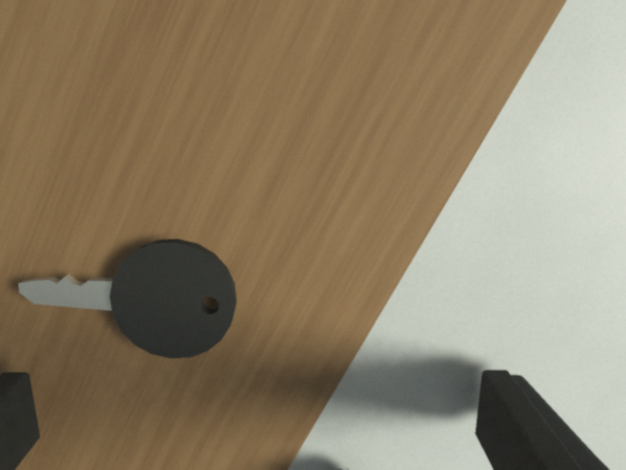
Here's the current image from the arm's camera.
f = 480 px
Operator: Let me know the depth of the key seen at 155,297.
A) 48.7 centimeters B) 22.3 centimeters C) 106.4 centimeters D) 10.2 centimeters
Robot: D
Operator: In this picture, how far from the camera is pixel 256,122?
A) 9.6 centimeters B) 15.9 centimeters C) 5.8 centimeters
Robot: A
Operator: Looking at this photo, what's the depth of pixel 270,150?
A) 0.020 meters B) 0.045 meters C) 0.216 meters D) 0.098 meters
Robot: D
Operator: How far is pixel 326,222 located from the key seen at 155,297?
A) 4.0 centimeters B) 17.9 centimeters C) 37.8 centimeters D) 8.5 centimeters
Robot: A
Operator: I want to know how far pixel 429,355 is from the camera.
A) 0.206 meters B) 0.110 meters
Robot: B
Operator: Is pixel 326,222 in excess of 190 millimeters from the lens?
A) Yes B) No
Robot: B
